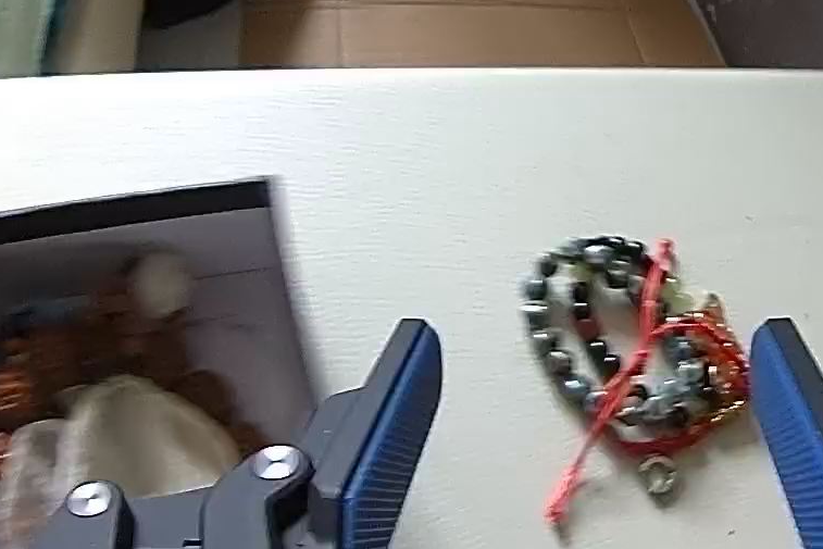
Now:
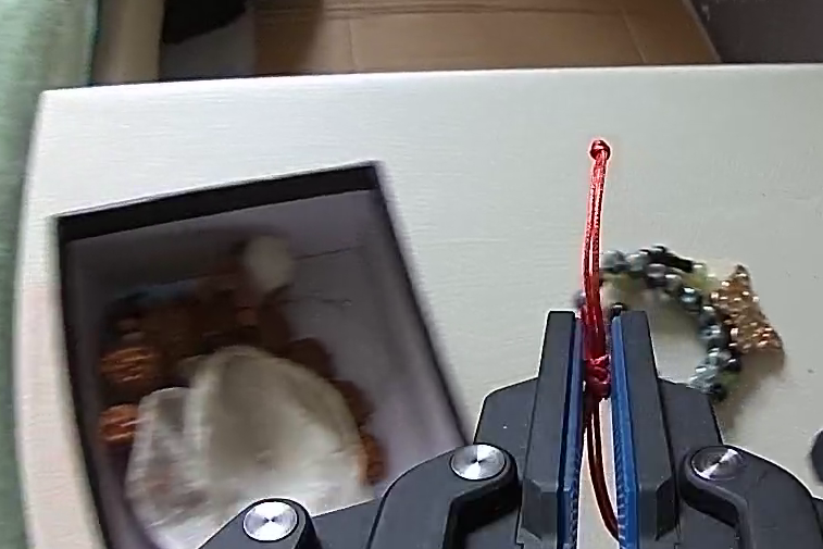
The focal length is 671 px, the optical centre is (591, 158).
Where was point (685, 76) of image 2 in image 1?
[667, 81]
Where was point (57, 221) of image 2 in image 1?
out of view
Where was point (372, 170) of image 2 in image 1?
[266, 187]
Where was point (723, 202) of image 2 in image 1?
[702, 226]
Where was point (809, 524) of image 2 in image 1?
on the gripper
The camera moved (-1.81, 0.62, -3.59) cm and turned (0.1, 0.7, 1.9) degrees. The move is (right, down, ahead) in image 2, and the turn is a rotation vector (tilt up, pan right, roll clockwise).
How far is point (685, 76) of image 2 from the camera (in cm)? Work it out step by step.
In image 1: (667, 81)
Lens distortion: small
Without the rotation = (667, 81) rotated by (-0.1, -0.7, -1.9) degrees = (656, 80)
Shift in x = 656 - 685 = -29 px
Pixels from centre = 656 - 591 = 65 px
Depth = (focal length × move right - pixels from centre × move ahead) / shift = (671 × (-1.81) - 65 × (-3.59)) / (-29) = (-1214.51 - (-233.35)) / (-29) = -981.16 / (-29) = 33.8 cm
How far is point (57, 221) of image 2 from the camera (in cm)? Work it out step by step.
In image 1: out of view, so can't triangulate
Estimated depth ≈ 13.9 cm
